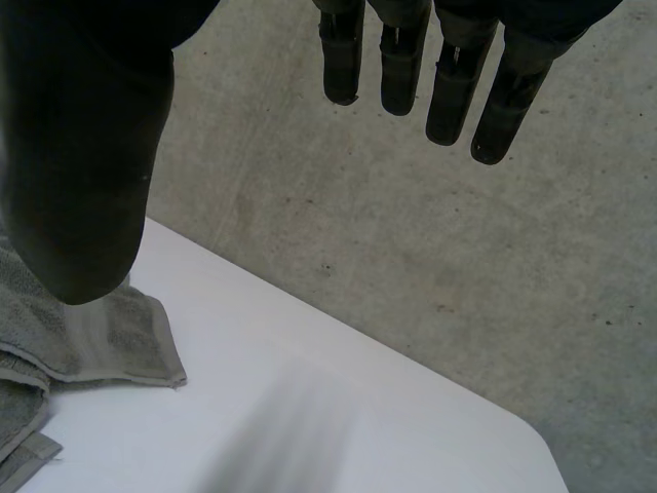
The spot at column 589, row 59 appears at a camera distance of 55.6 cm.
The range from the camera to the spot at column 26, row 446 is 28.5 cm.
In camera coordinates, the spot at column 338, row 270 has a depth of 70.1 cm.
In camera coordinates, the spot at column 353, row 149 has a depth of 65.7 cm.
The distance from the camera to the spot at column 655, row 324 is 60.1 cm.
Along the camera's viewing axis, the spot at column 447, row 363 is 68.7 cm out.
The spot at column 320, row 352 is at a depth of 62.0 cm.
